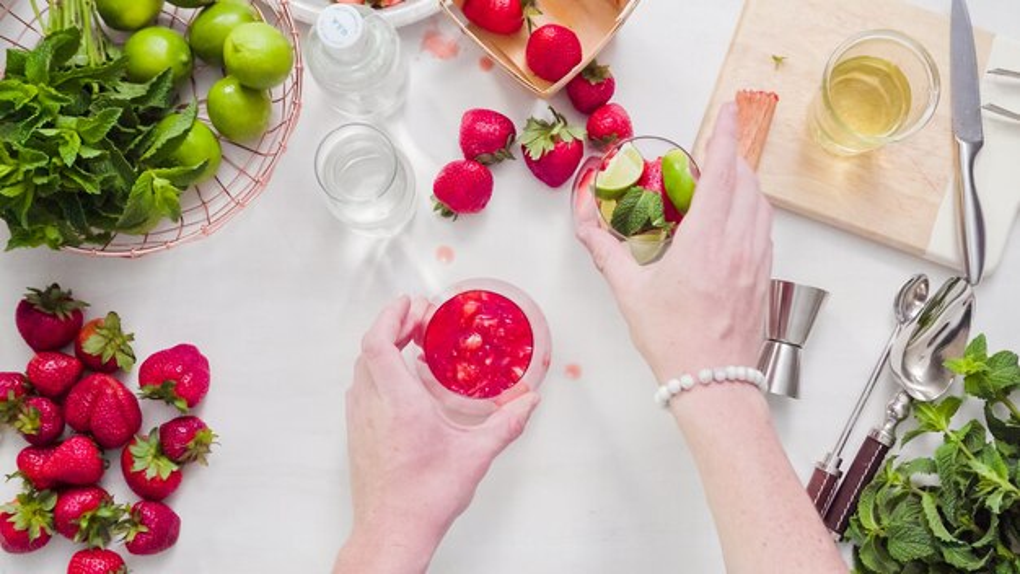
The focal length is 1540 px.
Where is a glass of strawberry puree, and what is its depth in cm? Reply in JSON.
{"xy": [483, 348], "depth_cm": 103.0}
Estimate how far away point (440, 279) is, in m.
1.093
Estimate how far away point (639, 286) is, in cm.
97.3
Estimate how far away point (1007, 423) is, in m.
1.064
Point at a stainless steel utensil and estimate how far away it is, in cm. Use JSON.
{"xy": [916, 385], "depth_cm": 107.3}
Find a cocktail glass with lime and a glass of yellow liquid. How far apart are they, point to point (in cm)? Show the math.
Cocktail glass with lime: at (637, 193), depth ≈ 101.9 cm
Glass of yellow liquid: at (874, 93), depth ≈ 108.2 cm
Offset across the image ≈ 18.7 cm
Depth offset = 108.2 − 101.9 = 6.3 cm
Straight-line distance = √(offset across the image² + depth offset²) = √(18.7² + 6.3²) = 19.7 cm
